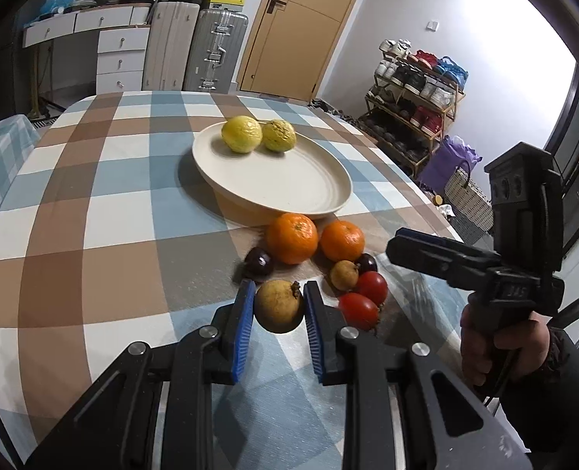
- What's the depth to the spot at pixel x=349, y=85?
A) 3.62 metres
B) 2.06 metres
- B
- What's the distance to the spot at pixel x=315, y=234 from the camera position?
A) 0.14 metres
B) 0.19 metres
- B
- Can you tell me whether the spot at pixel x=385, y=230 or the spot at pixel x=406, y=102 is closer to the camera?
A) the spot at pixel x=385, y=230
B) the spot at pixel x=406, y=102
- A
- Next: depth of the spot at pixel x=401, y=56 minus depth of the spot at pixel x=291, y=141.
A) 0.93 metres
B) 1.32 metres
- A
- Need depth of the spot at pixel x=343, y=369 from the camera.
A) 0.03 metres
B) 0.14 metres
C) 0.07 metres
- C
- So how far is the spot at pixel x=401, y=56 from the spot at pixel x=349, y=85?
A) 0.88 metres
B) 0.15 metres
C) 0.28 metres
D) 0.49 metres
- A
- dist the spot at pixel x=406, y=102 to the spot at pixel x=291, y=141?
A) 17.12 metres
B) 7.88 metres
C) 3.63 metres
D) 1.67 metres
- D
